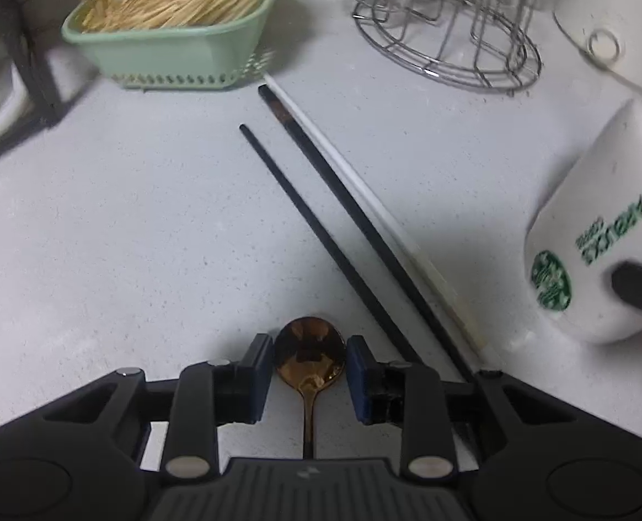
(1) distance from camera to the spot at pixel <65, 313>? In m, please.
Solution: That's 0.177 meters.
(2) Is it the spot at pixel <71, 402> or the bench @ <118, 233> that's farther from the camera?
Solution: the bench @ <118, 233>
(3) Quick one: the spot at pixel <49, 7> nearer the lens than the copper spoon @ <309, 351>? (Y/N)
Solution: N.
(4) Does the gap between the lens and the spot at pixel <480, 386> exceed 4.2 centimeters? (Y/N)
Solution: Y.
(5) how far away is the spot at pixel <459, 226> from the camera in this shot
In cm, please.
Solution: Close to 21.5 centimeters.
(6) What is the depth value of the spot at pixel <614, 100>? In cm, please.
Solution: Roughly 29.8 centimeters.
